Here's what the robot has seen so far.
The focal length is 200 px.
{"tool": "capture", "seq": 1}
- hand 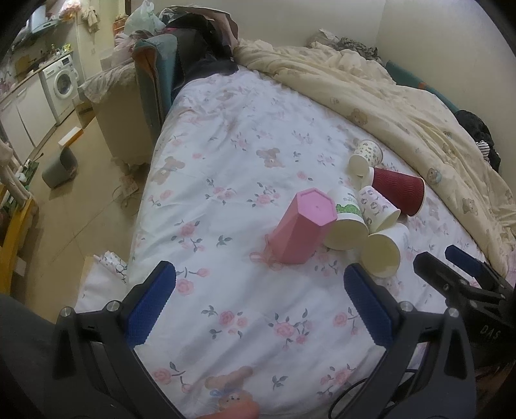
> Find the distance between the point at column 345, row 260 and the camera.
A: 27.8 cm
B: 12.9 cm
A
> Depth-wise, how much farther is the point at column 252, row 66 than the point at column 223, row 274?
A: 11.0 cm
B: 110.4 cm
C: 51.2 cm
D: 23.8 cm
C
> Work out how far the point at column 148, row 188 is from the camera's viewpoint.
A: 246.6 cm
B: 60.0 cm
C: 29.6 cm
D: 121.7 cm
C
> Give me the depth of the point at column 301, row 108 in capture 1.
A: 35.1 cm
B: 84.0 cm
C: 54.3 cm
C
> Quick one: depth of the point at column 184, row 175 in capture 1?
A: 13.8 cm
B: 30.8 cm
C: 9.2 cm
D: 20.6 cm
B
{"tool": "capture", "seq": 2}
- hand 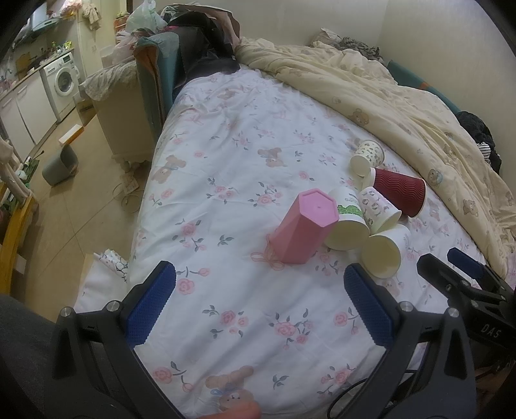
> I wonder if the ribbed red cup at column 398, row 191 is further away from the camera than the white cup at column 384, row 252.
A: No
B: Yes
B
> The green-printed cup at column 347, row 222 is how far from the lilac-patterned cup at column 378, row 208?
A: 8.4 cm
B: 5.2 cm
A
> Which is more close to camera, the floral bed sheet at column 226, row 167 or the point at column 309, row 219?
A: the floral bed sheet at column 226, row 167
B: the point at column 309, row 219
B
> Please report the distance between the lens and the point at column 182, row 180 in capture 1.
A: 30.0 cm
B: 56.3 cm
A
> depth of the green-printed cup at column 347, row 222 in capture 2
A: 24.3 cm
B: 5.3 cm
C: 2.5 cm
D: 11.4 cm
A
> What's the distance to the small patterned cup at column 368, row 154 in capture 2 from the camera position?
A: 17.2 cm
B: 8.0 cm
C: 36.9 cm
C
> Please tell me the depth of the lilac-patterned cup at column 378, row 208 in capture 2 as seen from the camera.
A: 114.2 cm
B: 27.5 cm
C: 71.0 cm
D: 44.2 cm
B
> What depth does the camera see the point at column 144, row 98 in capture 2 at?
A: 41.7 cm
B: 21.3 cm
A
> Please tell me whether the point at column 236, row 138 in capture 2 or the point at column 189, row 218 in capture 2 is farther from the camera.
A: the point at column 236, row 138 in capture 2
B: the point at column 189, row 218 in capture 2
A
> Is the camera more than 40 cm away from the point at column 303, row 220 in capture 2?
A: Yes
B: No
B
